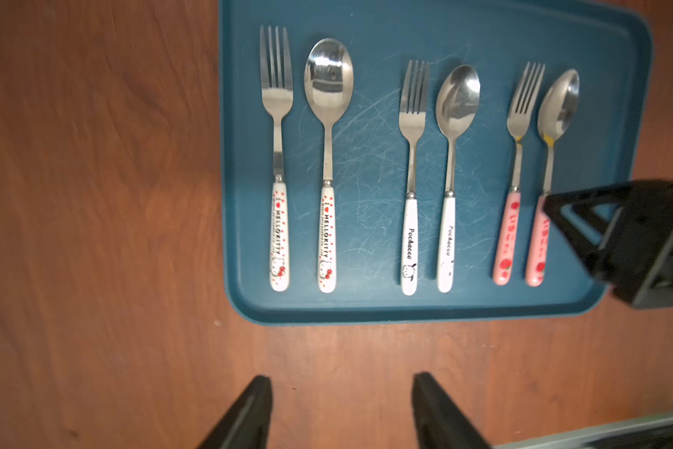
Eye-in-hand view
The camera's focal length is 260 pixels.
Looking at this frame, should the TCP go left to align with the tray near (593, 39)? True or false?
false
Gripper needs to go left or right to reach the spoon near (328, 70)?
left
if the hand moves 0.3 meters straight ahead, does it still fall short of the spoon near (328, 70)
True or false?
false
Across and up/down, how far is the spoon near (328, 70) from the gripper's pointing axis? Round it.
left 0.01 meters, up 0.10 meters
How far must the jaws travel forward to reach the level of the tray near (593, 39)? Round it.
approximately 0.22 meters
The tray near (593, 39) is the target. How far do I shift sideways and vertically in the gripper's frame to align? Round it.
right 0.22 meters, up 0.13 meters
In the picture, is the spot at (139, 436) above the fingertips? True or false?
false
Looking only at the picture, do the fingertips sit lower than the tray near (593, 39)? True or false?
true
